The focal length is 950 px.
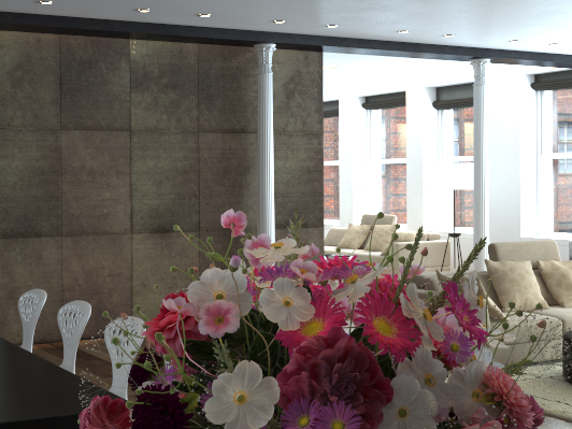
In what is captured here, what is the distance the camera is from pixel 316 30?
952 centimetres

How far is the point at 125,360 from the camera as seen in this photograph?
4.61 m

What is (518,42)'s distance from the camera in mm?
10701

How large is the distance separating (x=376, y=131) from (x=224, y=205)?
7.91m

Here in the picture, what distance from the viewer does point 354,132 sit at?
17240 millimetres

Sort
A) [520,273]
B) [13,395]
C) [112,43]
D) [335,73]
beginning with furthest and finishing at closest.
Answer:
[335,73], [112,43], [520,273], [13,395]

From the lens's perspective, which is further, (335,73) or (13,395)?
(335,73)

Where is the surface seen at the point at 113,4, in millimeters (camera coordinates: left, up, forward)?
(1444, 1760, 7857)

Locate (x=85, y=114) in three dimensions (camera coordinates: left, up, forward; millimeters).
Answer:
(1906, 952, 8921)

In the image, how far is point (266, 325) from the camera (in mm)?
1033

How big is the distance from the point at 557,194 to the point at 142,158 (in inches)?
275

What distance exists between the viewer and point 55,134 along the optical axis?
8.76m

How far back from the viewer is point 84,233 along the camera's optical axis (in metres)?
8.95

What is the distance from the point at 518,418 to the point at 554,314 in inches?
294

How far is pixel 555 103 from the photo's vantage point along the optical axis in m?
13.9

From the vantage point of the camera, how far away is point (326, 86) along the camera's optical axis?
50.3ft

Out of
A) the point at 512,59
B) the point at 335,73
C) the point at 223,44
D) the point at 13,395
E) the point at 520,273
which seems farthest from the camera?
the point at 335,73

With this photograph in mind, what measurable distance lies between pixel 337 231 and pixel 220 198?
6.67 metres

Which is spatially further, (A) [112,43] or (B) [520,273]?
(A) [112,43]

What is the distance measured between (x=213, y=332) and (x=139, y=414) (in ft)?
0.35

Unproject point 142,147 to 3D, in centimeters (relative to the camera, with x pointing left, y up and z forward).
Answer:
(141, 65, 926)

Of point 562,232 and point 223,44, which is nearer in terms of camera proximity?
point 223,44

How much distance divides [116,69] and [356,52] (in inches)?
109
